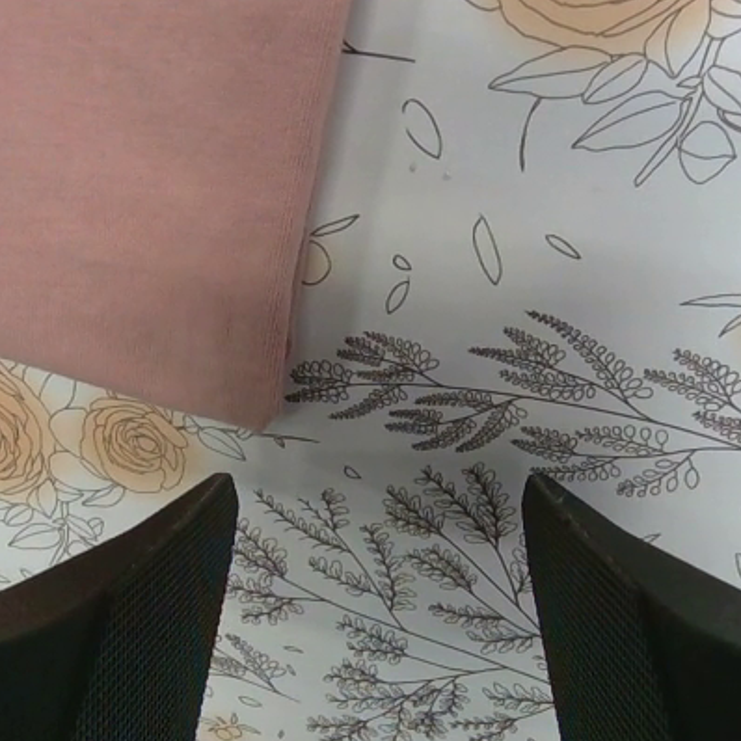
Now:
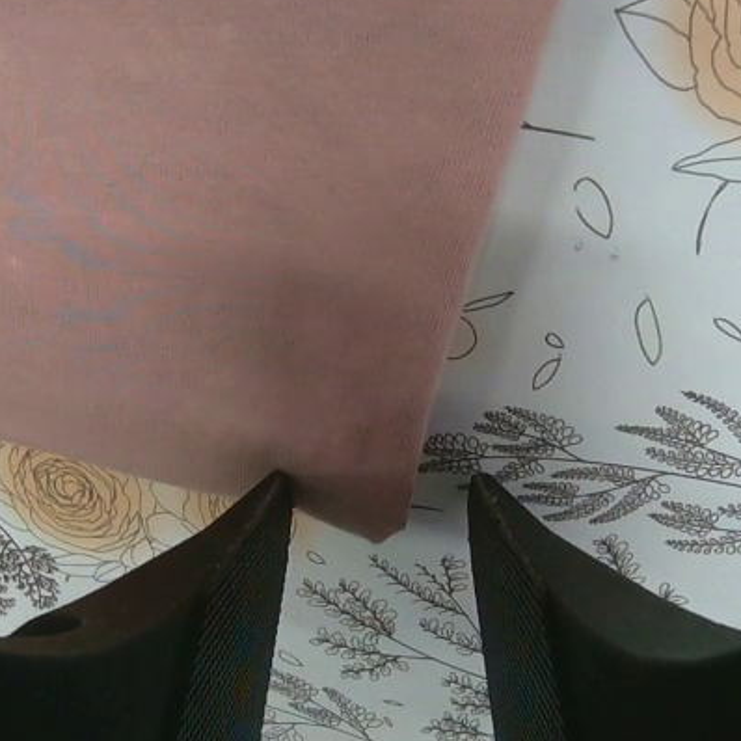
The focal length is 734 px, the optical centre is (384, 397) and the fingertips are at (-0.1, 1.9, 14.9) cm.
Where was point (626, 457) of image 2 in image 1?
[482, 380]
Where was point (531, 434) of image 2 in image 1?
[391, 360]
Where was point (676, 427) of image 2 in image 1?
[525, 348]
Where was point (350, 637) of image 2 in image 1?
[246, 579]
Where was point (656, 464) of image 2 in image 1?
[511, 387]
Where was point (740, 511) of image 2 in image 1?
[596, 434]
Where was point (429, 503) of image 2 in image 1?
[304, 434]
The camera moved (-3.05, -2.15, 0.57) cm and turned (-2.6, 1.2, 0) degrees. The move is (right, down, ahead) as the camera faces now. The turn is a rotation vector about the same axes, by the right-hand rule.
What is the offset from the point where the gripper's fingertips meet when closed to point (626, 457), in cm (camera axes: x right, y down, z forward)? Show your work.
Match in image 1: (482, 380)
Lens distortion: small
With the camera's turn undone = (482, 380) rotated by (2.6, -1.2, 0) degrees = (467, 347)
Parallax in x = 467 - 626 = -159 px
Pixels from centre = 467 - 384 = 83 px
Depth = (focal length * move right - pixels from centre * move ahead) / parallax = (734 * (-3.05) - 83 * 0.57) / (-159) = (-2238.7 - 47.31) / (-159) = -2286.01 / (-159) = 14.4 cm
Right of the camera = (x - centre x) * depth / focal length = (626 - 384) * 14.4 / 734 = 4.7 cm
Down from the camera = (y - centre y) * depth / focal length = (457 - 397) * 14.4 / 734 = 1.2 cm
From the fingertips = (right, down, depth) - fingertips = (4.7, 1.2, 14.4) - (-0.1, 1.9, 14.9) = (4.8, -0.7, -0.5) cm
Would the fingertips close on that exact spot? maybe
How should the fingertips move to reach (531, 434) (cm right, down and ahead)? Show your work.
Match in image 1: (391, 360)
Lens distortion: small
With the camera's turn undone = (391, 360) rotated by (2.6, -1.2, 0) degrees = (376, 327)
Parallax in x = 376 - 531 = -155 px
Pixels from centre = 376 - 384 = -8 px
Depth = (focal length * move right - pixels from centre * move ahead) / parallax = (734 * (-3.05) - (-8) * 0.57) / (-155) = (-2238.7 - (-4.56)) / (-155) = -2234.14 / (-155) = 14.4 cm
Right of the camera = (x - centre x) * depth / focal length = (531 - 384) * 14.4 / 734 = 2.9 cm
Down from the camera = (y - centre y) * depth / focal length = (434 - 397) * 14.4 / 734 = 0.7 cm
From the fingertips = (right, down, depth) - fingertips = (2.9, 0.7, 14.4) - (-0.1, 1.9, 14.9) = (3.0, -1.2, -0.5) cm
Would the fingertips close on that exact spot? maybe
